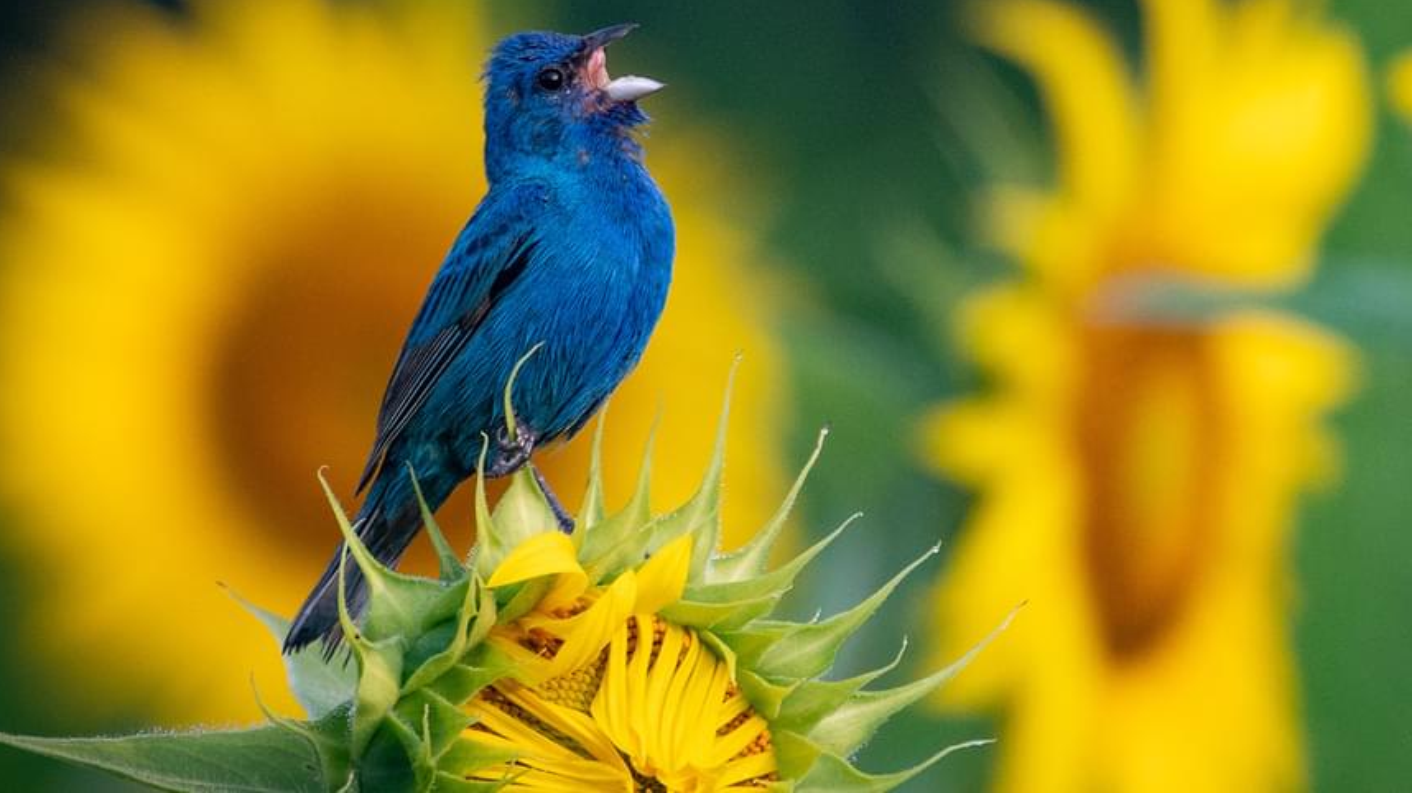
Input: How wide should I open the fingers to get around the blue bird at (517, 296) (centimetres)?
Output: Just about 3.9 centimetres.
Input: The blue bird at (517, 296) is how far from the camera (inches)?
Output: Somewhere near 27.8 inches.
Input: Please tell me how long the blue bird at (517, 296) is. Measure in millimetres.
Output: I'd guess 126 millimetres.
